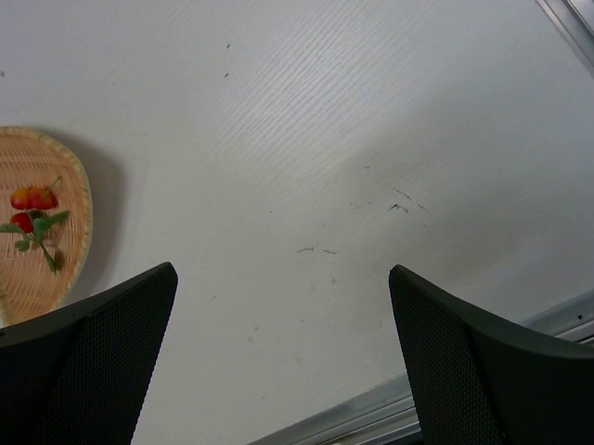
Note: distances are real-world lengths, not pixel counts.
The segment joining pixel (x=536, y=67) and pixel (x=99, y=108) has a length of 14 in.
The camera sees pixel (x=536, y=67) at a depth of 9 in.
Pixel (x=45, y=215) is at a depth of 15 in.
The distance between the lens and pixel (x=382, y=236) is 11 in.
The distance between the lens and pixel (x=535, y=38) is 9 in.
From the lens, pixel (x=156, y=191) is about 14 in away.
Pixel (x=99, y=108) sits 14 in from the camera.
